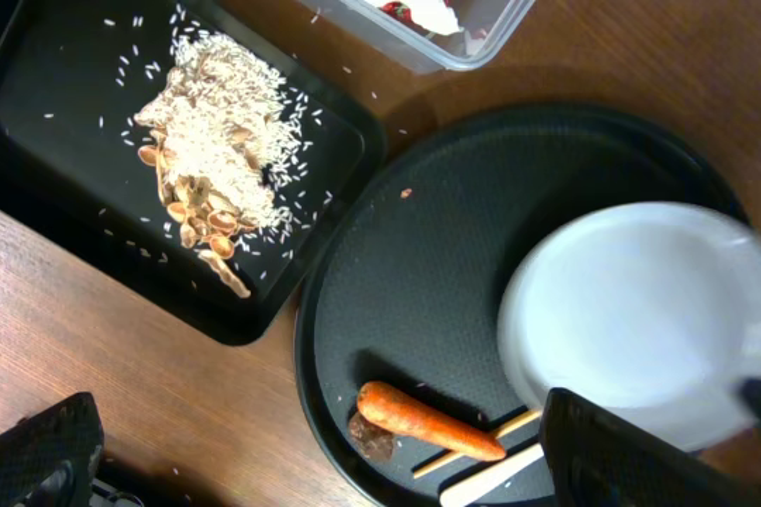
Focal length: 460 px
Input: Is the orange carrot beyond a 440 mm straight-line reach from the fingertips of the gripper?
Output: No.
Input: In which horizontal direction in the image must the white plate at (639,309) be moved to line up with the gripper?
Output: Left.
Input: Should the robot shift its gripper right or left to make more space between the gripper and the tray at (536,164)?
Output: Left.
Input: Is advancing the gripper 180 mm too little to take its fingertips up to the tray at (536,164)?
Output: Yes.
